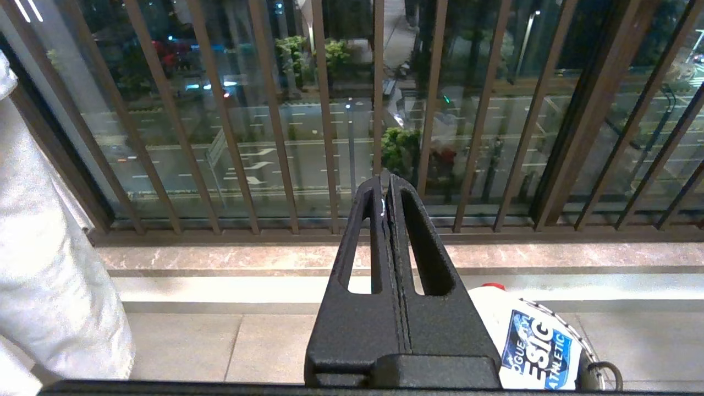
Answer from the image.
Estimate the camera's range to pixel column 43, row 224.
Around 22.7 inches
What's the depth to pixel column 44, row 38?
Around 33.5 inches
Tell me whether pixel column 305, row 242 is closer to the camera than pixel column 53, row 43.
No
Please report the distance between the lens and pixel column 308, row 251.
Around 47.3 inches
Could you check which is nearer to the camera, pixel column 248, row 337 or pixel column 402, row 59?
Pixel column 402, row 59
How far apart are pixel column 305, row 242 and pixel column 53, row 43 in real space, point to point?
Around 33.3 inches
